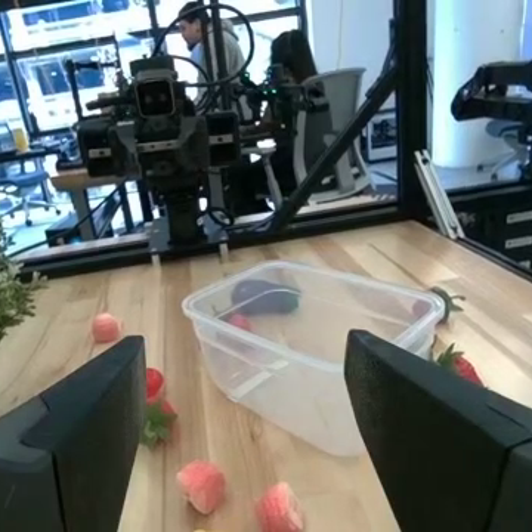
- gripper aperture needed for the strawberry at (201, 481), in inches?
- About 1.0 in.
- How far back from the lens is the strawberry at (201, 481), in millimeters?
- About 295 mm.
